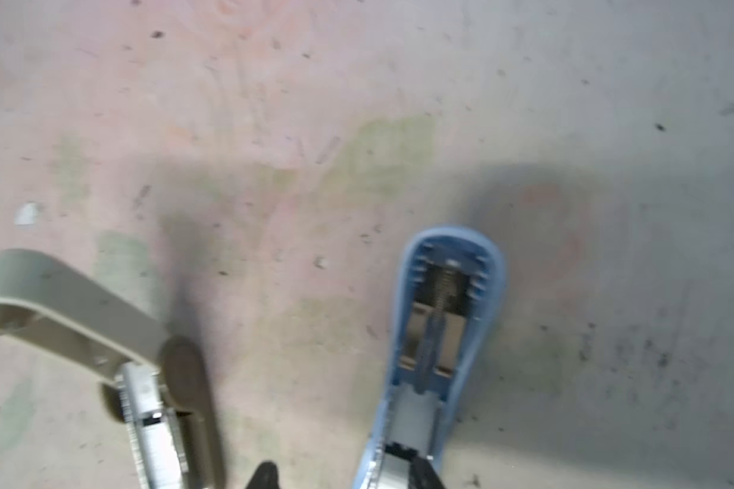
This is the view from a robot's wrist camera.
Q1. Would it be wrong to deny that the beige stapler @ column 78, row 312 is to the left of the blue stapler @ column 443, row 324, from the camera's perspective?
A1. Yes.

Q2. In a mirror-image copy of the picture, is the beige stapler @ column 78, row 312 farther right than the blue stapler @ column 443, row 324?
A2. Yes.

